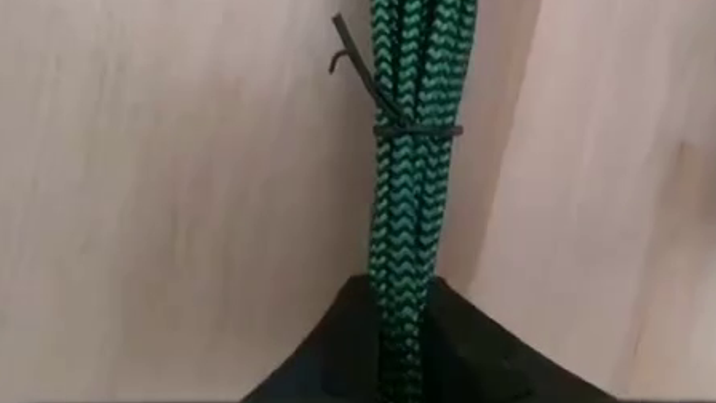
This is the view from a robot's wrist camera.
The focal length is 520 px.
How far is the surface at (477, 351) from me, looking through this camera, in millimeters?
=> Estimated at 71 millimeters.
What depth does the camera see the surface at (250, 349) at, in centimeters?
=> I'd estimate 9.8 centimeters.
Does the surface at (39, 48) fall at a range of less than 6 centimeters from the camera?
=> No.
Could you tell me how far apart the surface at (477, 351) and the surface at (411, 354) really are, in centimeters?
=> Best guess: 1.9 centimeters.
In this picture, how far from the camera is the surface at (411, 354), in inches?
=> I'd estimate 3.5 inches.
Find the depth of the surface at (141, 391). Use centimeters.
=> 9.3 centimeters from the camera.
